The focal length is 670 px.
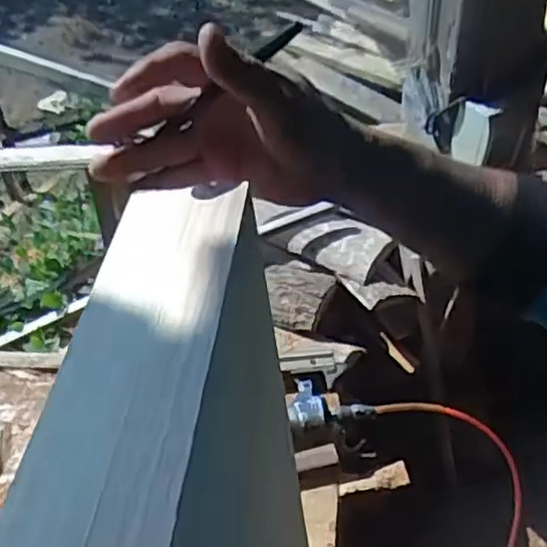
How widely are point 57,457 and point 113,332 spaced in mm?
62

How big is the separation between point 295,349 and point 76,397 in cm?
90.2

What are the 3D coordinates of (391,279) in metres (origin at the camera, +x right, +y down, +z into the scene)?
(0.212, 0.011, 1.199)

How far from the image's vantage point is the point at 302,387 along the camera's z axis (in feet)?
2.856

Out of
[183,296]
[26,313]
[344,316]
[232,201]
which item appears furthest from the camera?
[26,313]

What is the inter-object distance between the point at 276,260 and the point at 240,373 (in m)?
0.376

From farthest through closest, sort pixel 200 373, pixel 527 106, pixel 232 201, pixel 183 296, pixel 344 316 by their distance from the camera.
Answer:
pixel 344 316, pixel 527 106, pixel 232 201, pixel 183 296, pixel 200 373

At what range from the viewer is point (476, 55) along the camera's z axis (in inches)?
38.23

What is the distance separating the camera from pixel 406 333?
1254 mm

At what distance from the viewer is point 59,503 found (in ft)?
0.860

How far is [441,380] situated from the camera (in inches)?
51.28

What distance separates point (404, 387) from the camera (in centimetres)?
128.3

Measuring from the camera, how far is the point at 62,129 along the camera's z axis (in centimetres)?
208.3

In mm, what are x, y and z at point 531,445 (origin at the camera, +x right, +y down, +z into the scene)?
(520, 346, 1337)

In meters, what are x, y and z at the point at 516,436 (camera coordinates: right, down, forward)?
(0.489, 0.328, 1.336)

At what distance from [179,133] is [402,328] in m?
0.894

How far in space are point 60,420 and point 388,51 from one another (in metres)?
1.831

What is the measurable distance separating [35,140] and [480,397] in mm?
1490

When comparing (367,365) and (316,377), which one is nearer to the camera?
(316,377)

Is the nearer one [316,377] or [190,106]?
[190,106]

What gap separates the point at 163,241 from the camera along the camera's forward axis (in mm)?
362

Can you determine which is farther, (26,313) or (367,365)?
(26,313)

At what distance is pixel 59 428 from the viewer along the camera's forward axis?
0.925 feet
